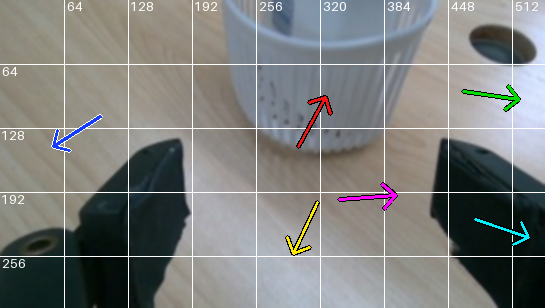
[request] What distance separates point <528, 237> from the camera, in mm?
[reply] approx. 68 mm
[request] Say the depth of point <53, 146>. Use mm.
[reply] approx. 230 mm
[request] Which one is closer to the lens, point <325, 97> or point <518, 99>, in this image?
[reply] point <325, 97>
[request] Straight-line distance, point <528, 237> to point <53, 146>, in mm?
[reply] approx. 246 mm
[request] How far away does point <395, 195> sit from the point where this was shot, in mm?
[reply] approx. 209 mm
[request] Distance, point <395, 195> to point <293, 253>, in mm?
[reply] approx. 67 mm
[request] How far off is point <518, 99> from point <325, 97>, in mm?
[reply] approx. 168 mm
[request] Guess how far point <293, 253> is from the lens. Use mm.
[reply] approx. 191 mm
